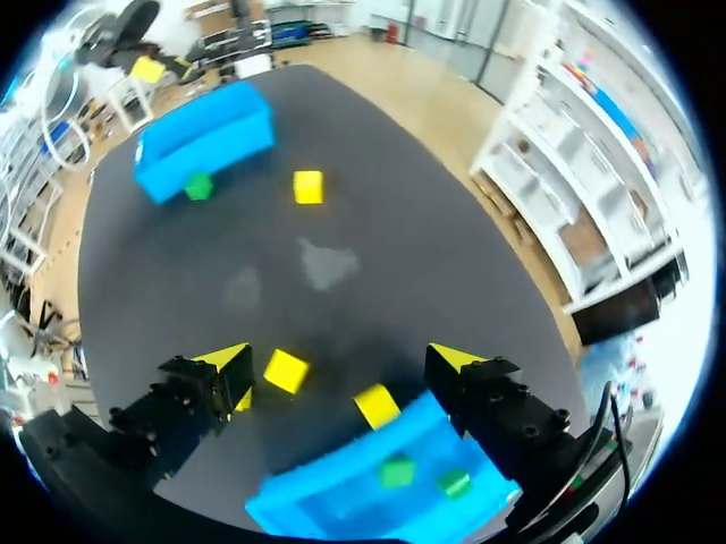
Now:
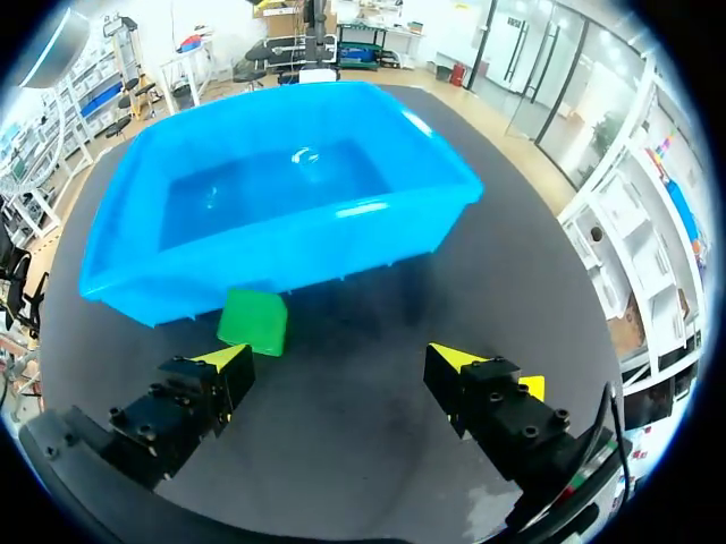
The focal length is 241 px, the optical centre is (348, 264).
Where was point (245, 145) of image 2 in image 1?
[195, 129]
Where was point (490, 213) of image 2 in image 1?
[316, 123]
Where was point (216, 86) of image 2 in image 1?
[162, 92]
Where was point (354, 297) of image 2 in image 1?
[239, 168]
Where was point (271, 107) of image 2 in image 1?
[204, 108]
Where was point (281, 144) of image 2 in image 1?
[213, 124]
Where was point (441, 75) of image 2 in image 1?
[377, 36]
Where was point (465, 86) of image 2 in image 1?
[401, 43]
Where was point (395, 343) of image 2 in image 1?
[253, 177]
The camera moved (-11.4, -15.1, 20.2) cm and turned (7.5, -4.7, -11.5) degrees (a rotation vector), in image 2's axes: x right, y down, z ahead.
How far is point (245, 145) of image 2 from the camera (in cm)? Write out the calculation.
Match in image 1: (195, 129)
Lens distortion: too large to triangulate
Depth by eye ≈ 20.2 cm
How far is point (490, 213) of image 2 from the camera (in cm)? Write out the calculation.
Match in image 1: (316, 123)
Lens distortion: too large to triangulate
Depth by eye ≈ 19.6 cm
